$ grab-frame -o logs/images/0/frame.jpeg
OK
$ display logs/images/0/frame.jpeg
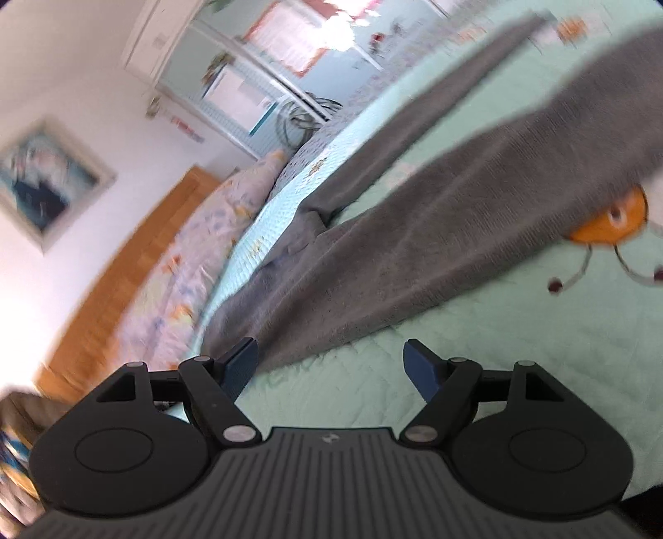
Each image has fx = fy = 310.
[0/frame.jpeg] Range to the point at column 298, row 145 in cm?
Approx. 263 centimetres
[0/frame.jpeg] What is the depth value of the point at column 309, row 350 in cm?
Approx. 28 centimetres
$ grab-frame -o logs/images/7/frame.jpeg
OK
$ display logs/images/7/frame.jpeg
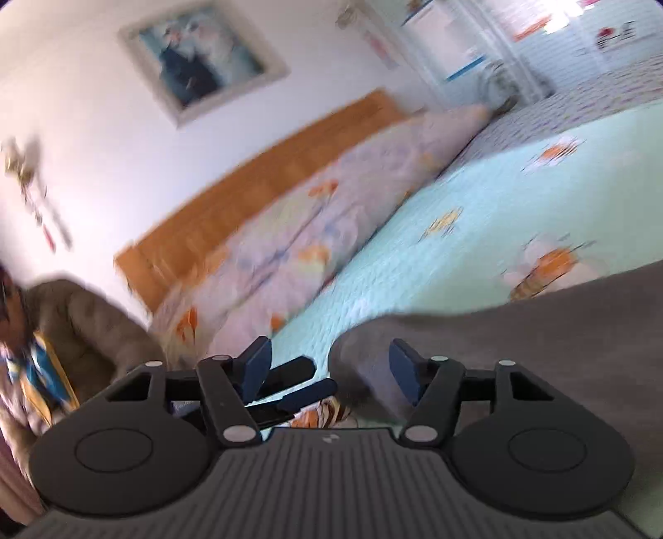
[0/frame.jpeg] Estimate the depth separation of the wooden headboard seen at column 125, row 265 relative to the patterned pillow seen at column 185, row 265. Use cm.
Approx. 27 centimetres
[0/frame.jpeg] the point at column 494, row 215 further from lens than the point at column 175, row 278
No
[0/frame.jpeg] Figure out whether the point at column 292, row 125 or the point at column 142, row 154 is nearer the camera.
The point at column 142, row 154
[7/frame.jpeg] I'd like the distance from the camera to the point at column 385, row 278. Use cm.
Approx. 58 centimetres
